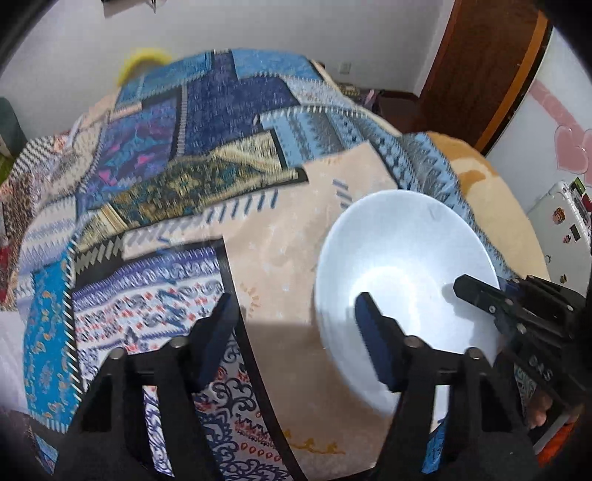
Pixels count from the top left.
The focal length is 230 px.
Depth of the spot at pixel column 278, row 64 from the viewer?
39.6 cm

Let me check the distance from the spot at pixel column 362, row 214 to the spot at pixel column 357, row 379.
9.6 cm

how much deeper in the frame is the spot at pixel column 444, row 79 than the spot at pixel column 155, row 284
109.1 cm

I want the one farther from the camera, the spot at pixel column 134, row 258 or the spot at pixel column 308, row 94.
the spot at pixel column 308, row 94

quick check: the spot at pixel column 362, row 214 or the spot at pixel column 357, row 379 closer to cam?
the spot at pixel column 357, row 379

